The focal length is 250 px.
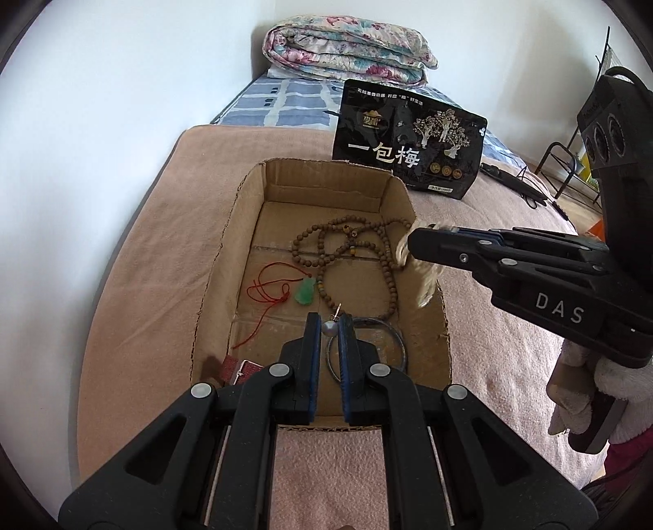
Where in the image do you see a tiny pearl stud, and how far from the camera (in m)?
(329, 328), 0.120 m

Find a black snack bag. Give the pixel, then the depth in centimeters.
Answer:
(408, 139), 32.9 centimeters

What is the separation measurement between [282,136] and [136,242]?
0.32m

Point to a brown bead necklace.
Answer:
[384,261]

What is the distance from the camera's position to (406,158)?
34.5 cm

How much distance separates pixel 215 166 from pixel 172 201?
0.321ft

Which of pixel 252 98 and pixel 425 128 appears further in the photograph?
pixel 252 98

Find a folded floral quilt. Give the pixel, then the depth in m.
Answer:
[347, 53], 0.776 m

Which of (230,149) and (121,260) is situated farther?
(230,149)

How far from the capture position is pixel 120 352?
16.8cm

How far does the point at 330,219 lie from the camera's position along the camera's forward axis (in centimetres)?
30.3

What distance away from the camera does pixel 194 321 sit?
205mm

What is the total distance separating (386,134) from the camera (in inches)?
12.78

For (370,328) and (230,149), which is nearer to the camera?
(370,328)

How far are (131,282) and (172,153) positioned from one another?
282 mm

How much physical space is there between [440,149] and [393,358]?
30.9cm

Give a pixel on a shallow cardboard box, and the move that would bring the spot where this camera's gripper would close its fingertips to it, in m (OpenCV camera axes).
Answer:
(229, 245), offset (-0.083, -0.045, 0.073)

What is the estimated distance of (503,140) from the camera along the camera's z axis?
4.975 ft

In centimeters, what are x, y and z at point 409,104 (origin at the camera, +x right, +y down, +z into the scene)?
(11.7, -21.8, 29.8)

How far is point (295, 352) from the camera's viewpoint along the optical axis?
9.2 cm

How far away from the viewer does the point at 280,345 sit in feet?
0.66

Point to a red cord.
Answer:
[285,297]

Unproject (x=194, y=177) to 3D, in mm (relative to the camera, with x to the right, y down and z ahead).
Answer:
(-205, -123, 336)
